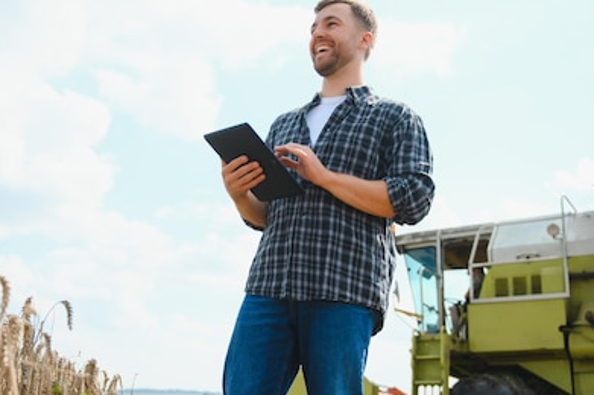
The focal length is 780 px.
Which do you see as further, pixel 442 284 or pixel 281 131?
pixel 442 284

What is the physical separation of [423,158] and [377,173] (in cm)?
19

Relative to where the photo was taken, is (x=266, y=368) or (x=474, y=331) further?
(x=474, y=331)

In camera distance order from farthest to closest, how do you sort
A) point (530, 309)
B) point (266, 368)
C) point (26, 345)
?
point (530, 309), point (26, 345), point (266, 368)

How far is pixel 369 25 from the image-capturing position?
318 cm

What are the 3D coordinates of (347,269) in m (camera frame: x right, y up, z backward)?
(0.18, -0.26, -2.77)

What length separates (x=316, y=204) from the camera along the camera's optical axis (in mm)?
2885

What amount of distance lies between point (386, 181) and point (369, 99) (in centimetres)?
44

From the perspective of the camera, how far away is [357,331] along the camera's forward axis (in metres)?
2.71

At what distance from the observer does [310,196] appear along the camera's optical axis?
290 centimetres

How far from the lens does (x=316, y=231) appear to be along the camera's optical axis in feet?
9.28

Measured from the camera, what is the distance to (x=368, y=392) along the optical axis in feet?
30.6

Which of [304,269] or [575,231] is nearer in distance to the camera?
[304,269]

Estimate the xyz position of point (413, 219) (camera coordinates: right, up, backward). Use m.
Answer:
(0.42, -0.08, -2.85)

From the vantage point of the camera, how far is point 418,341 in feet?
30.0

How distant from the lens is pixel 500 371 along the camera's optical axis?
883cm

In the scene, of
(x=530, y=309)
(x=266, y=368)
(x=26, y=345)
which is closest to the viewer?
(x=266, y=368)

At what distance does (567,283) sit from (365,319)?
608 centimetres

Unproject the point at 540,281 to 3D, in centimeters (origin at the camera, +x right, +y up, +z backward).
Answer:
(265, -92, -866)

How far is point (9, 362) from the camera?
5.65 ft

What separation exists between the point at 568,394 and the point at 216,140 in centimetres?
669

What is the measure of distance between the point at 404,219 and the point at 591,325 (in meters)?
5.93

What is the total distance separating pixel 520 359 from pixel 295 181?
6.55 m
